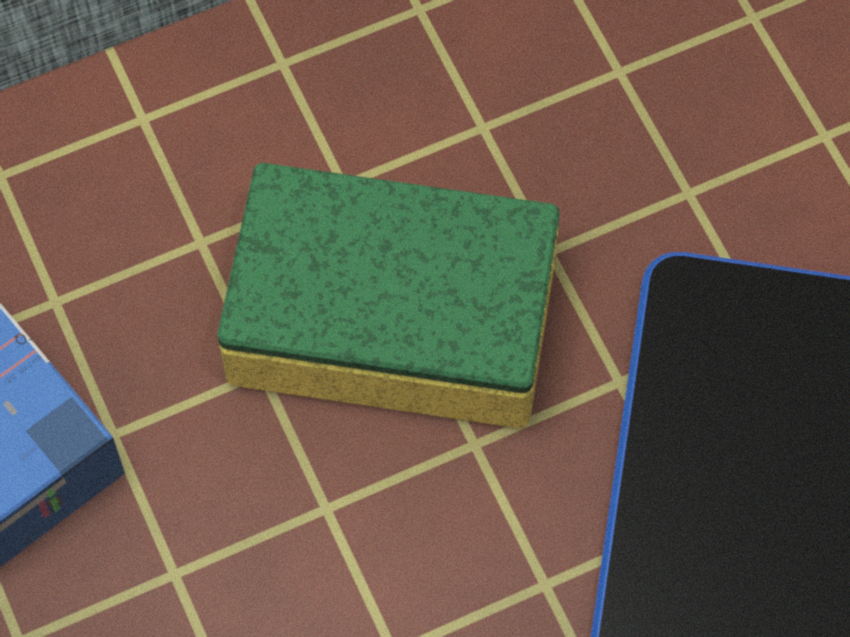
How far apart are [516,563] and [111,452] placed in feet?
0.372

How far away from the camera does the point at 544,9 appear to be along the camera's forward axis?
0.732 m

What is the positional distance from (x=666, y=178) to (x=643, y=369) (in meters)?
0.065

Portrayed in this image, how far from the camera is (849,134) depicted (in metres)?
0.713

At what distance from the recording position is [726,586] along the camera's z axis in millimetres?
647

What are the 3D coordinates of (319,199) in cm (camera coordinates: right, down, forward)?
(-2.9, -3.3, 67.0)

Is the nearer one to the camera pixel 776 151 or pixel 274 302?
pixel 274 302

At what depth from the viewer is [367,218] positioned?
0.667m

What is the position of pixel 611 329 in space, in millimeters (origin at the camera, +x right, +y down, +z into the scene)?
(53, 3, 688)

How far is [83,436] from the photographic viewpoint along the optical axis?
2.115 ft

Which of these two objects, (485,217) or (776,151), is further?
(776,151)

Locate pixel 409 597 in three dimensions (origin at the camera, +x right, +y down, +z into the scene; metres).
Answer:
(-0.004, 0.075, 0.655)

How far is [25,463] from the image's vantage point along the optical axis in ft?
2.105

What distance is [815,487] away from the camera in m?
0.658

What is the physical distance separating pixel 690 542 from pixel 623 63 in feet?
0.506

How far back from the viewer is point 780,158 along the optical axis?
0.710 metres

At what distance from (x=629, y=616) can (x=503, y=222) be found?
112mm

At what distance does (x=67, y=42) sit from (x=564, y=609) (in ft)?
1.535

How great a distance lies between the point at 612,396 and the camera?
67.9 centimetres

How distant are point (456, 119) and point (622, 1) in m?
0.064
